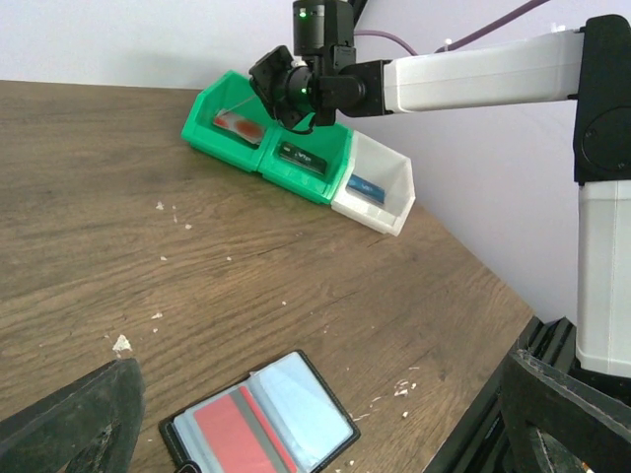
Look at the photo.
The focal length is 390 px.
Query: sideways + vertical offset from gripper axis to the red credit card @ <244, 442>
Use a full sentence.
Result: The gripper is lined up with the red credit card @ <244, 442> once it moves 63 millimetres to the left and 213 millimetres down.
Query: What lateral offset separates the card holder @ <279, 421> from the gripper's fingertips? Use a full sentence.
Result: The horizontal offset in the image from the tool tip to the card holder @ <279, 421> is 36 millimetres to the left.
Query: How far forward must the end effector still travel before its fingertips come level with the red credit card @ <244, 442>? Use a full sentence.
Result: Along the gripper's pointing direction, the red credit card @ <244, 442> lies ahead of the fingertips by 145 millimetres.
Query: Looking at this photo, what's the depth of the card holder @ <279, 421>? Tell me briefly.
Result: The depth at the card holder @ <279, 421> is 342 millimetres.
